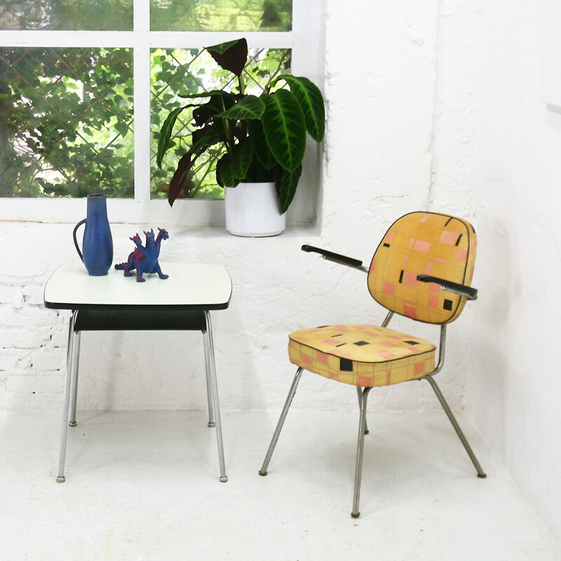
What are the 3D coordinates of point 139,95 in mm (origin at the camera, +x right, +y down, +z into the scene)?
(-574, -750, 3127)

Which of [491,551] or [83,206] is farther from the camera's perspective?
[83,206]

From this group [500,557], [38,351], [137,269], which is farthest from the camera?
[38,351]

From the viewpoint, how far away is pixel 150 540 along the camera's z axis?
2186mm

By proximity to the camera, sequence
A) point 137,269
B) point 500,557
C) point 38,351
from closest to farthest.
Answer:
point 500,557 → point 137,269 → point 38,351

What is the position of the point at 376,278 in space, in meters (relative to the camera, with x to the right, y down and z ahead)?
(0.34, -0.01, 2.75)

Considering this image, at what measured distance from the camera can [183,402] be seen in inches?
123

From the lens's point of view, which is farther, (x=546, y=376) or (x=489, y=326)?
(x=489, y=326)

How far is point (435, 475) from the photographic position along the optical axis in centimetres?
261

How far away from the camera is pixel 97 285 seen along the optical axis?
8.24 ft

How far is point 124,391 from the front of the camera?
3105 mm

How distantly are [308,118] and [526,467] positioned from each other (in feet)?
4.71

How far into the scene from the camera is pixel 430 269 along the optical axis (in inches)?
101

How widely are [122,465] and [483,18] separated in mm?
2094

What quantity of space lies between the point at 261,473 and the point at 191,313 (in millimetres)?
588

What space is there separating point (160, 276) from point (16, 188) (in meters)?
0.96

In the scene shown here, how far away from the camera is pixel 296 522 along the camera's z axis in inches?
90.5

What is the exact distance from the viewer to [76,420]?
3.00m

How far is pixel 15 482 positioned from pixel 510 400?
167cm

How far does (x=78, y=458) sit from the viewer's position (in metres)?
2.67

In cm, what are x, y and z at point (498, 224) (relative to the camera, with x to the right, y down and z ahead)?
(78, -20, 277)

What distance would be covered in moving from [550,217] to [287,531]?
3.98 feet

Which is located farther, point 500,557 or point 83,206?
point 83,206
